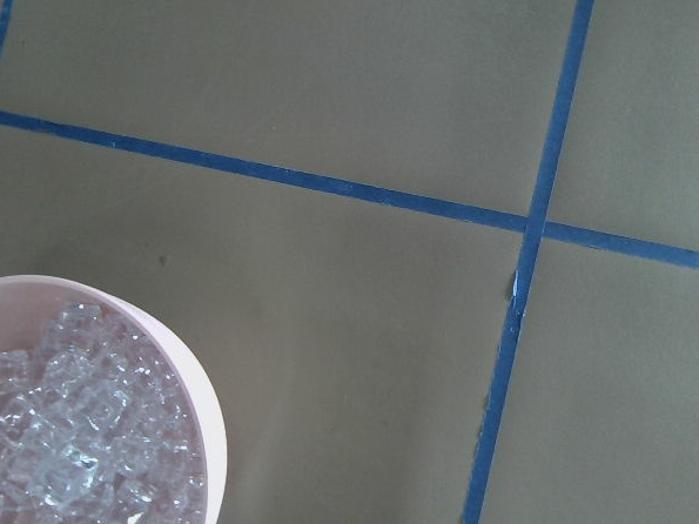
Which has the larger distance to the camera, the point at <92, 301> or the point at <190, 179>? Answer in a sentence.
Out of the point at <92, 301> and the point at <190, 179>, the one further from the camera is the point at <190, 179>.
Does the point at <555, 351> appear closer to the camera than the point at <99, 37> in this picture? (yes/no)
Yes.
Tell me the distance between the camera and the point at <422, 310>. (Unit: millimeters) Answer in a sentence.
From the lens, the point at <422, 310> is about 343 mm away.
